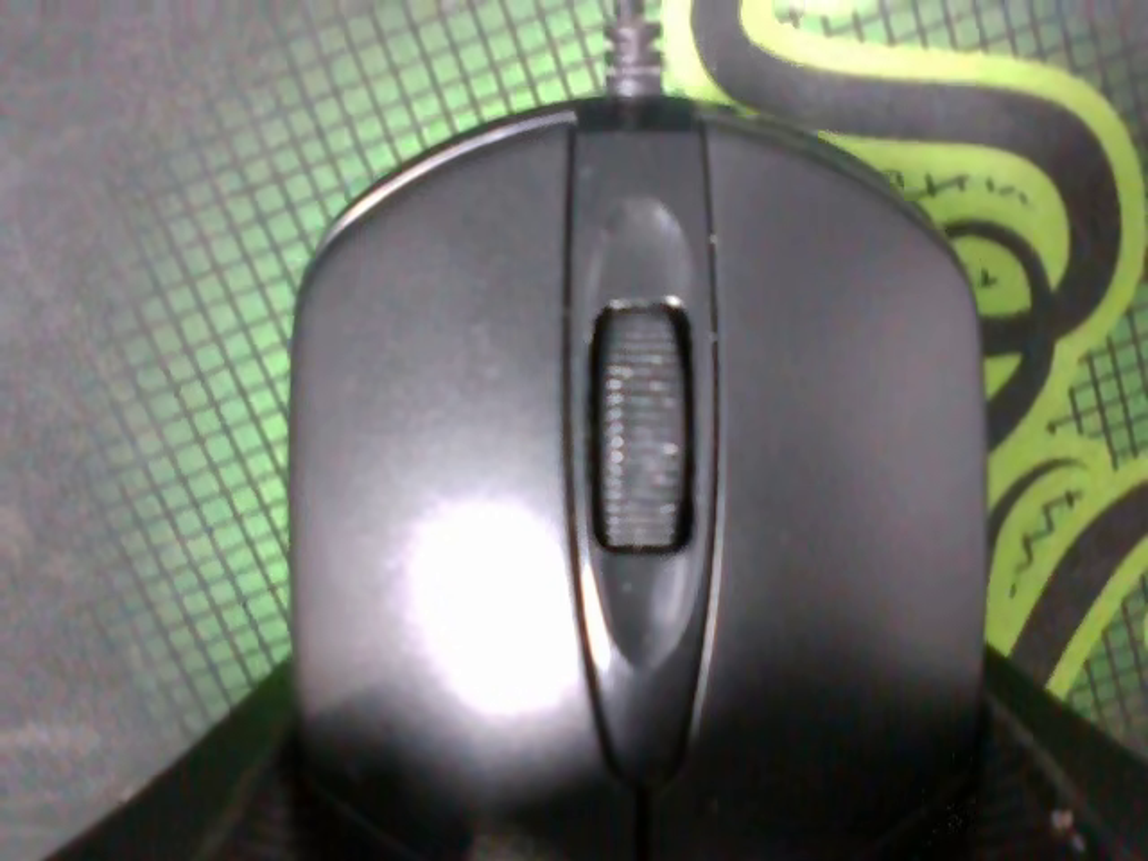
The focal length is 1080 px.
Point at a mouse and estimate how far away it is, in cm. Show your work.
Pixel: (635, 447)
Edges: (289, 478), (983, 478)
Size in pixels = 983 − 289 = 694 px
Actual size ≈ 6.0 cm
Distance = focal length × actual size / size in pixels = 1080 × 6.0 / 694 = 9.3 cm
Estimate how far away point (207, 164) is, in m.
0.126
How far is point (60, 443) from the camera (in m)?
0.132
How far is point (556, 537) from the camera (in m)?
0.089
